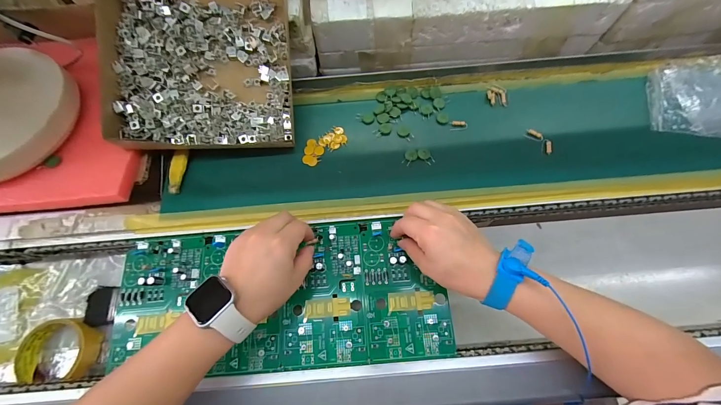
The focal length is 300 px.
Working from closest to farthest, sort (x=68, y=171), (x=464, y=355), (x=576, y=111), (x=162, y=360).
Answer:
1. (x=162, y=360)
2. (x=464, y=355)
3. (x=68, y=171)
4. (x=576, y=111)

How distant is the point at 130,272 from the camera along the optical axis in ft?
1.210

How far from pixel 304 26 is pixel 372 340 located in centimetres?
43.2

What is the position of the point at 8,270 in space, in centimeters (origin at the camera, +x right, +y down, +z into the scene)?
(-52.1, 10.1, 44.8)

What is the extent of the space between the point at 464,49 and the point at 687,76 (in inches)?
12.14

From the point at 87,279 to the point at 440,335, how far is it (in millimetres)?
506

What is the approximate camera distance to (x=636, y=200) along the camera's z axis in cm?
38.8

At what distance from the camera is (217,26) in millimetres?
393

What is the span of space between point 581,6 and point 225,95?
501 mm

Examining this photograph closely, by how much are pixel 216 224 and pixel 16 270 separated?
0.345 m

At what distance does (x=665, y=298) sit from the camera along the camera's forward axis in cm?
45.3

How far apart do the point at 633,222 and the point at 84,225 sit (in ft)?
2.659

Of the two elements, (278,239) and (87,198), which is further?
(87,198)

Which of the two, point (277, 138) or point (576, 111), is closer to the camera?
point (277, 138)

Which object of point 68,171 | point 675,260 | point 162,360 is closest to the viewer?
point 162,360

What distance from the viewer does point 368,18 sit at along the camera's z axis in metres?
0.421

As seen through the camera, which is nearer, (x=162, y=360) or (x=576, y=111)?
(x=162, y=360)

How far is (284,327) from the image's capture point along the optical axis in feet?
1.144

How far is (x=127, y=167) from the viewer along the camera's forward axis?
0.373m

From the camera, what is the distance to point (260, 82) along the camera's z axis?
16.03 inches

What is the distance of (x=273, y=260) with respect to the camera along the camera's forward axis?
0.925ft

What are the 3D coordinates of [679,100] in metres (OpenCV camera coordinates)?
(0.432, -0.138, 0.411)

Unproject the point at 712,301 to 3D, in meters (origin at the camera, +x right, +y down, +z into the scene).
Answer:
(0.528, 0.149, 0.455)
